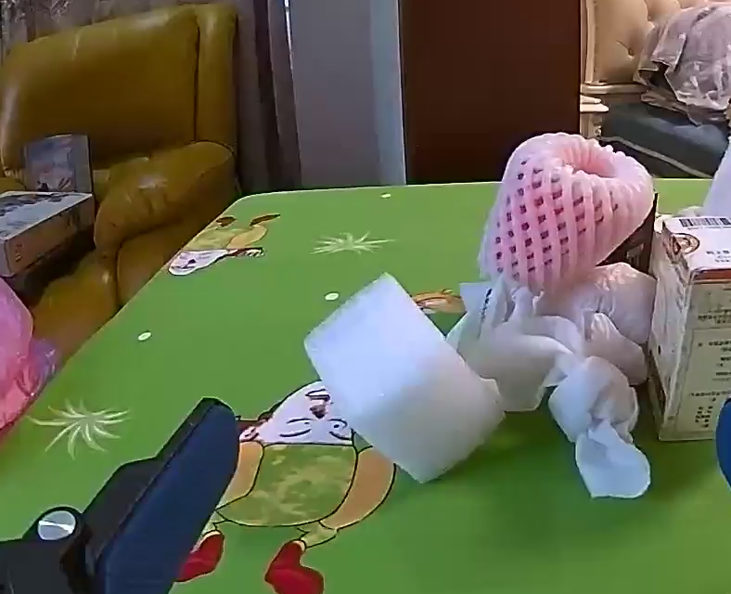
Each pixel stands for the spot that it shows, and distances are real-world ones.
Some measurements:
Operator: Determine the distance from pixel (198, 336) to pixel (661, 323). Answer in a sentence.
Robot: They're about 11.9 inches apart.
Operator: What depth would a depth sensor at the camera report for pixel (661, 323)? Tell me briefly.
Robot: Roughly 9.9 inches.
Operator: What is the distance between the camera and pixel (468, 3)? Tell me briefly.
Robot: Estimated at 29.4 inches.
